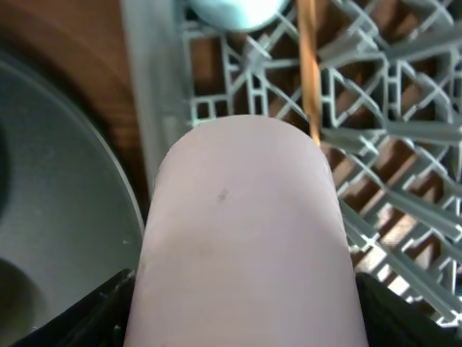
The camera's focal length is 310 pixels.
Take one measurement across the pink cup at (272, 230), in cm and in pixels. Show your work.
Actual size: about 5.5 cm
Opposite edges: (145, 230), (344, 230)
Size in pixels = 344 - 145 = 199 px
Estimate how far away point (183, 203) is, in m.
0.08
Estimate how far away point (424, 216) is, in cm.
19.8
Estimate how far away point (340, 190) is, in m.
0.24
